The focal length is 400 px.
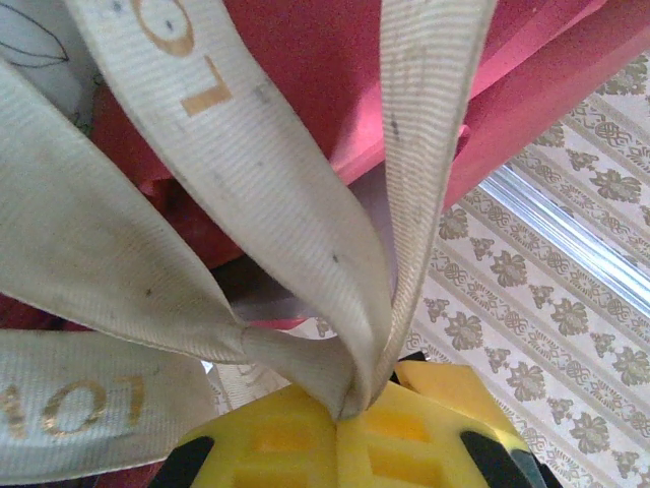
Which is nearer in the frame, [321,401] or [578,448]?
[321,401]

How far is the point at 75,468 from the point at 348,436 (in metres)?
0.06

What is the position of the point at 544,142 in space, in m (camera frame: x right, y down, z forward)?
(0.331, -0.156, 0.600)

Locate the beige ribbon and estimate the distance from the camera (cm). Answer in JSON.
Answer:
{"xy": [255, 203], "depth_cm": 6.3}

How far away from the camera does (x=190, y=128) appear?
2.29 inches

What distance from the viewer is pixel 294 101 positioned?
0.236 ft

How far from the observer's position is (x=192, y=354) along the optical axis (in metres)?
0.08

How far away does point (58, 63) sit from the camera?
0.07 metres

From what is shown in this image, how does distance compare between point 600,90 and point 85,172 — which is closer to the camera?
point 85,172

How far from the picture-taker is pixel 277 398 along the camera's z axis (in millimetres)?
77

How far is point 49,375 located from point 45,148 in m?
0.04

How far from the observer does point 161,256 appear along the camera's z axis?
0.07m

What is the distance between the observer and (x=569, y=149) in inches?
22.78

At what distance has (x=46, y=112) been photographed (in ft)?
0.20

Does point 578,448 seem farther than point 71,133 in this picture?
Yes

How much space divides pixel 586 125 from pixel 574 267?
0.976 ft

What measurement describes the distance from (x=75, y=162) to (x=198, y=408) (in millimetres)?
63

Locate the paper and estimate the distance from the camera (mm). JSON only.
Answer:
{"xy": [325, 61], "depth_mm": 72}

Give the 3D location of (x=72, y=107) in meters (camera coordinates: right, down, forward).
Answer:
(-0.049, -0.027, 0.076)
